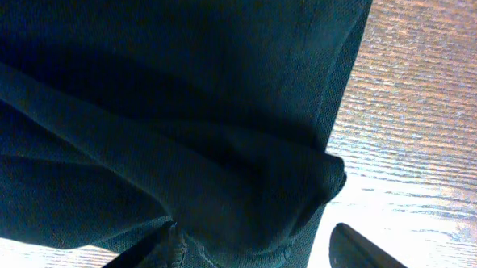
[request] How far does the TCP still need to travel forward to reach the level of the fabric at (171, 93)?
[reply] 38 mm
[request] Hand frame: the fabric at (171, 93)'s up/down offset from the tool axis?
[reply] 43 mm up
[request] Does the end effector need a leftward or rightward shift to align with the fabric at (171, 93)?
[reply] Left
